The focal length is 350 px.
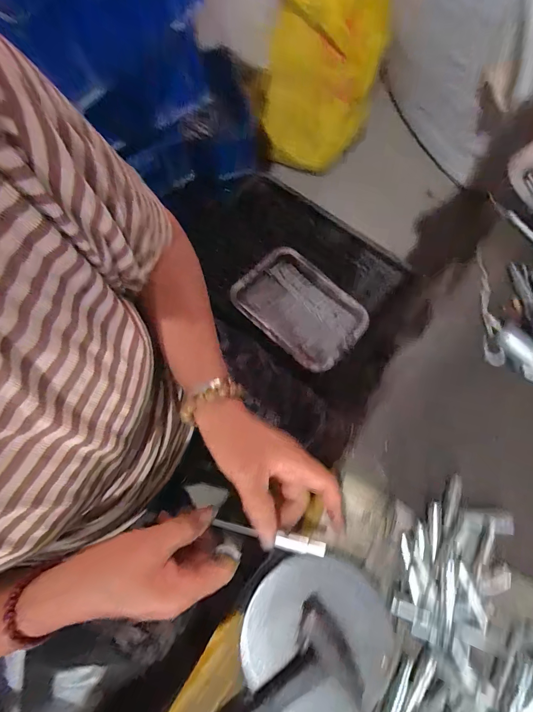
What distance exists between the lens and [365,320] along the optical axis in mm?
715

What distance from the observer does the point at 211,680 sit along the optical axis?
0.984ft

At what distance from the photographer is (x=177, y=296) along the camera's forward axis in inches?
13.98

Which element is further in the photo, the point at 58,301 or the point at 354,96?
the point at 354,96

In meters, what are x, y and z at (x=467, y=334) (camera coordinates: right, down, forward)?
(0.221, -0.023, 0.383)

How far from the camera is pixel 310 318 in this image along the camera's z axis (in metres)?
0.74

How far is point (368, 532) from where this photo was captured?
1.055 ft

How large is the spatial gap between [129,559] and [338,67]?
133.1cm

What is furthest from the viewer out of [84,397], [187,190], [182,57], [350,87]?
[350,87]

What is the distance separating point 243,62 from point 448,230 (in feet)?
2.86

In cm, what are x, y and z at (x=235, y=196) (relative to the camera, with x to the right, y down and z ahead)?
(-7.7, -38.8, 85.0)

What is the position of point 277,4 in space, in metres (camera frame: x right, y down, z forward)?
(0.032, -1.024, 1.019)

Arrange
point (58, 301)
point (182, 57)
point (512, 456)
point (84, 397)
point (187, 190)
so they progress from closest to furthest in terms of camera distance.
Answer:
point (58, 301)
point (84, 397)
point (512, 456)
point (182, 57)
point (187, 190)

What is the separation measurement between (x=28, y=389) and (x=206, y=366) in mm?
158

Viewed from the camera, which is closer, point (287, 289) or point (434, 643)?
point (434, 643)

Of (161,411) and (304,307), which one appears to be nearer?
(161,411)

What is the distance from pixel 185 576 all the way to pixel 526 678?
0.975 feet

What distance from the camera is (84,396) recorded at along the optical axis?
27.7cm

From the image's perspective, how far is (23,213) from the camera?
206 millimetres

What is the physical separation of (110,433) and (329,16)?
1.25m

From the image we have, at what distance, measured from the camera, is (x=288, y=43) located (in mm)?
1069

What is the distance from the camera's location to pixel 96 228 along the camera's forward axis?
25.3cm

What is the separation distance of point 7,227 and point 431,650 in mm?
446
